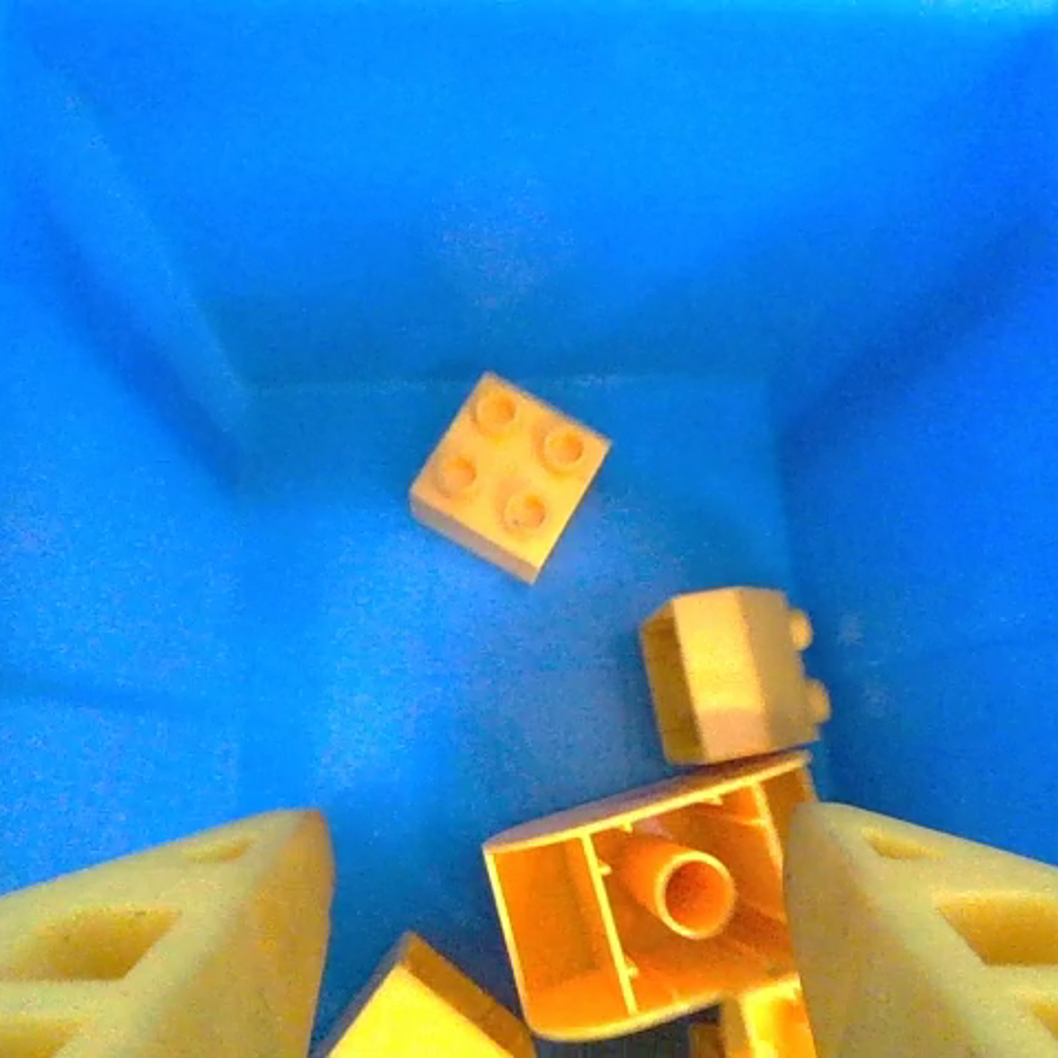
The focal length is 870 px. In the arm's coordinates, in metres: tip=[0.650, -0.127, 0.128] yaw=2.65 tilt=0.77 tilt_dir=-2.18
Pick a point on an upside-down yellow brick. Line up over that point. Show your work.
Upside-down yellow brick: at (642, 915)
Going straight down, the gripper lands at: (513, 838)
Offset right in the image ≈ 0.024 m
Offset up in the image ≈ -0.013 m
Image right, in the arm's axes = (cos(yaw), sin(yaw)) = (cos(2.65), sin(2.65)) = (-0.882, 0.472)
Image up, in the arm's axes = (-sin(yaw), cos(yaw)) = (-0.472, -0.882)
Move = offset right * image right + offset up * image up = 0.024 * (-0.882, 0.472) + (-0.013) * (-0.472, -0.882) = (-0.015, 0.023) m
New position = tip + move = (0.650, -0.127) + (-0.015, 0.023) = (0.635, -0.104) m
Distance to move = sqrt((-0.015)^2 + 0.023^2) = 0.027 m
Already lined up (within 0.02 m)? 0.027 >= 0.02, so no
